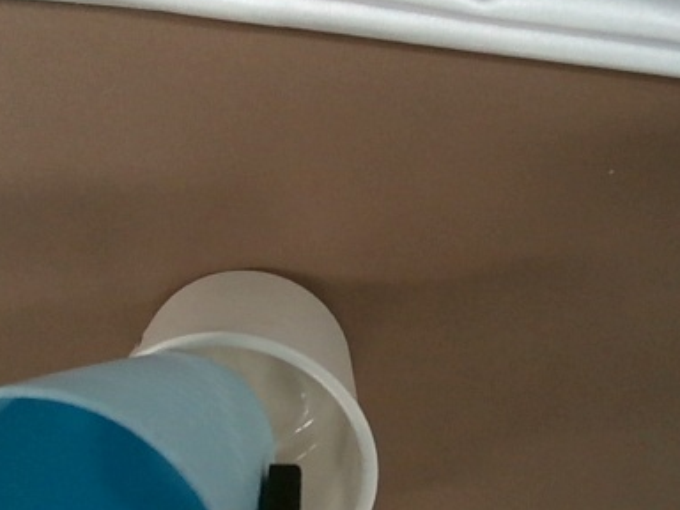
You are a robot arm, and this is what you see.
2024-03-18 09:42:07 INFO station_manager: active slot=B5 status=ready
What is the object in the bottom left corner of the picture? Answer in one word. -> Cup
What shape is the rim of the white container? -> The rim is round.
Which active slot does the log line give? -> The active slot is B5.
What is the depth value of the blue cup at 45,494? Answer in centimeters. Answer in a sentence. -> The distance from the camera to the blue cup at 45,494 is 17.0cm.
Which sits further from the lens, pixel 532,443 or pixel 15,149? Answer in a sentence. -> Out of pixel 15,149 and pixel 532,443, the one further from the camera is pixel 532,443.
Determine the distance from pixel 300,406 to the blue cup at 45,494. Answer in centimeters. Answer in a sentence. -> The real-world distance between pixel 300,406 and the blue cup at 45,494 is approximately 11.6cm.
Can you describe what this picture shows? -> A blue cup is held or tipped over a white cup on a brown surface, with a shiny white strip along the top edge.
